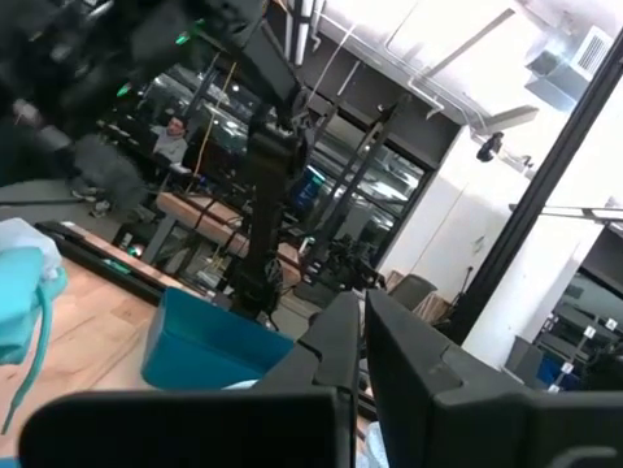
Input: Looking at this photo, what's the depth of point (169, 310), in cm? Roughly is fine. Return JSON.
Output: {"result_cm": 68}
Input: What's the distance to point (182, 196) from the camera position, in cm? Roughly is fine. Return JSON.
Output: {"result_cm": 222}
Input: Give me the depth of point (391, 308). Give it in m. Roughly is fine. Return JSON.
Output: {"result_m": 0.09}
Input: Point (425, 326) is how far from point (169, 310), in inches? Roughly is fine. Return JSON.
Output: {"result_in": 26}
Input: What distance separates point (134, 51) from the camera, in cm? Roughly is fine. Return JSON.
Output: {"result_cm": 29}
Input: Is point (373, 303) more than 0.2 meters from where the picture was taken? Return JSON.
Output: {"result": false}
